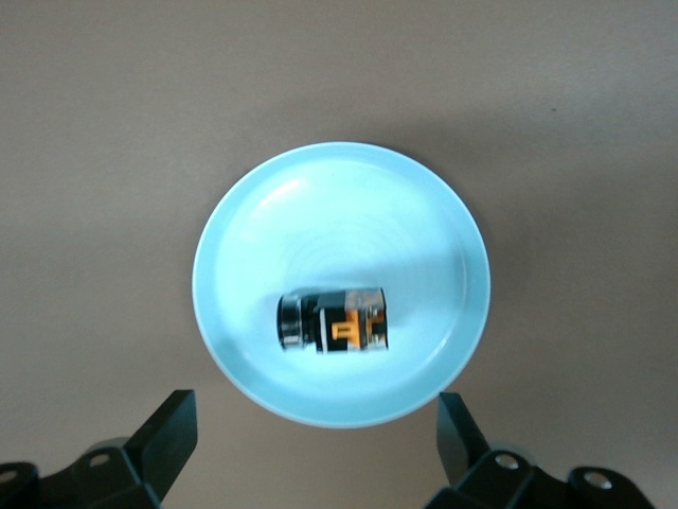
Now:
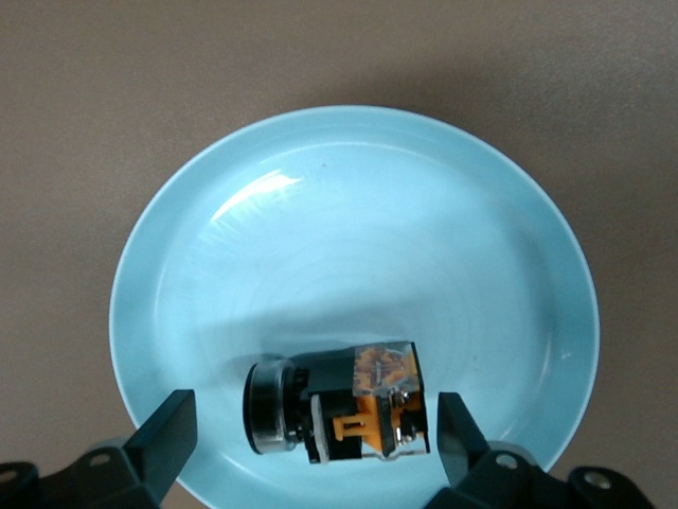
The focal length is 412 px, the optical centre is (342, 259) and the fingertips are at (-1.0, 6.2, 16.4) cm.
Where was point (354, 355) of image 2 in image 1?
[345, 293]
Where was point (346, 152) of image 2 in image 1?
[346, 167]
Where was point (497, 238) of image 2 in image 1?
[435, 226]
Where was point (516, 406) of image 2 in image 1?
[443, 333]
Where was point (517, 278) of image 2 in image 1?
[446, 252]
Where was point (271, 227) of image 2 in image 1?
[297, 211]
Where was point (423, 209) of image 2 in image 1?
[391, 205]
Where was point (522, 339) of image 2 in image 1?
[448, 291]
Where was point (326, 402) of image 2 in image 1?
[328, 314]
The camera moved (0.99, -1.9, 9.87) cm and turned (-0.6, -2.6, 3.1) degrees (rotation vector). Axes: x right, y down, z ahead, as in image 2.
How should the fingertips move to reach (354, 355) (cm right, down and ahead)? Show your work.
Match in image 1: (345, 293)
Lens distortion: small
Corrected for the turn = (345, 293) rotated by (0.6, 2.6, -3.1) degrees = (365, 288)
Disparity in y = 288 − 355 = -67 px
Pixels from centre = 288 − 259 = 29 px
Depth = (focal length × move down − pixels from centre × move ahead) ÷ disparity = (412 × (-1.9) − 29 × 9.87) ÷ (-67) = (-782.8 − 286.23) ÷ (-67) = -1069.03 ÷ (-67) = 16.0 cm
Right of the camera = (x − centre x) × depth ÷ focal length = (354 − 342) × 16.0 ÷ 412 = 0.5 cm
Down from the camera = (y − centre y) × depth ÷ focal length = (355 − 259) × 16.0 ÷ 412 = 3.7 cm
From the fingertips = (right, down, depth) − fingertips = (0.5, 3.7, 16.0) − (-1.0, 6.2, 16.4) = (1.5, -2.5, -0.4) cm
Is that point where the fingertips would close? no
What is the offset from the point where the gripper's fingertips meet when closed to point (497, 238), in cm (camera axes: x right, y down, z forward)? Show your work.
Match in image 1: (435, 226)
Lens distortion: small
Corrected for the turn = (435, 226) rotated by (0.6, 2.6, -3.1) degrees = (453, 216)
Disparity in x = 453 − 497 = -44 px
Pixels from centre = 453 − 342 = 111 px
Depth = (focal length × move right − pixels from centre × move ahead) ÷ disparity = (412 × 0.99 − 111 × 9.87) ÷ (-44) = (407.88 − 1095.57) ÷ (-44) = -687.69 ÷ (-44) = 15.6 cm
Right of the camera = (x − centre x) × depth ÷ focal length = (497 − 342) × 15.6 ÷ 412 = 5.9 cm
Down from the camera = (y − centre y) × depth ÷ focal length = (238 − 259) × 15.6 ÷ 412 = -0.8 cm
From the fingertips = (right, down, depth) − fingertips = (5.9, -0.8, 15.6) − (-1.0, 6.2, 16.4) = (6.9, -7.0, -0.8) cm
Is that point where the fingertips would close? no
